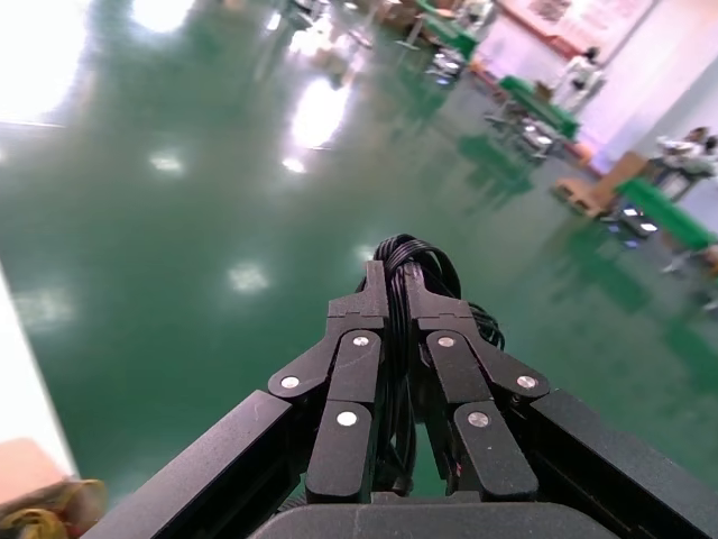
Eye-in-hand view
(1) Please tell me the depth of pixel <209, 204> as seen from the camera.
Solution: 237.0cm
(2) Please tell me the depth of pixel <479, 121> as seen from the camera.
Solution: 601.8cm
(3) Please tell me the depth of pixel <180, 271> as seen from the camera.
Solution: 198.2cm
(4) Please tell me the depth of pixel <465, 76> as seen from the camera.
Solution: 748.4cm
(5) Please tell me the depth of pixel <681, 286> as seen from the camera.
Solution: 541.5cm
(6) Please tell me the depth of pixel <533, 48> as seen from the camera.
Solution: 714.4cm
